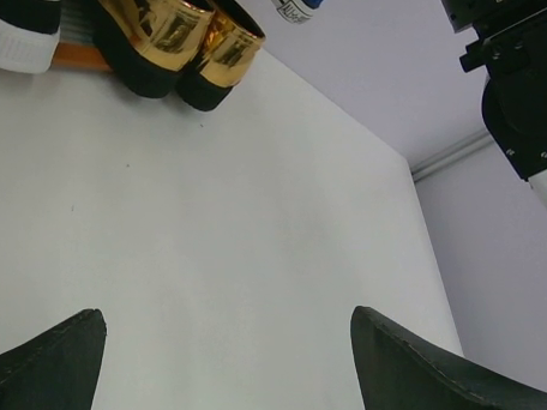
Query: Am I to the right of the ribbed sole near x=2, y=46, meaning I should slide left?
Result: Yes
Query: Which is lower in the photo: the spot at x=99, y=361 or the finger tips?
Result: The spot at x=99, y=361
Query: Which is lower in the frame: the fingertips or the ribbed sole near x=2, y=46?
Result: The fingertips
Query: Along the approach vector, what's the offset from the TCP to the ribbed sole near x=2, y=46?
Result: Approximately 25.4 cm
